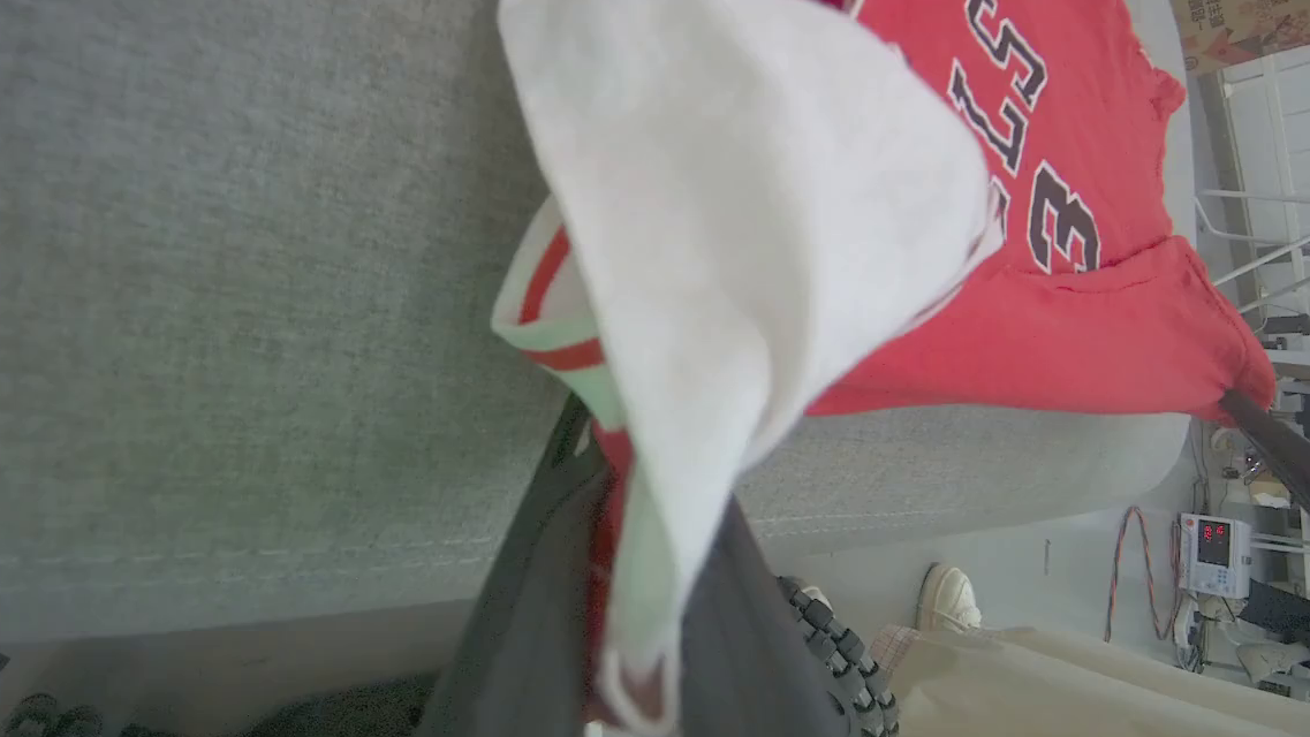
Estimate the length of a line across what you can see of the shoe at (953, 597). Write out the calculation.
Real span ≈ 8.4 cm
Opposite edges: (919, 596), (975, 598)
Span in pixels = √((975 − 919)² + (598 − 596)²) = 56 px
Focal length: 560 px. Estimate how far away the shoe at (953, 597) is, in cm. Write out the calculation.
Depth = focal length × real span / span in pixels = 560 × 8.4 / 56 = 84.0 cm
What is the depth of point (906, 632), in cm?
67.7
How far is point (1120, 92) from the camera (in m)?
0.277
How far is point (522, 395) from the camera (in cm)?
11.8
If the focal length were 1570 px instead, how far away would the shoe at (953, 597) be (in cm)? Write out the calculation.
Depth = focal length × real span / span in pixels = 1570 × 8.4 / 56 = 235.5 cm
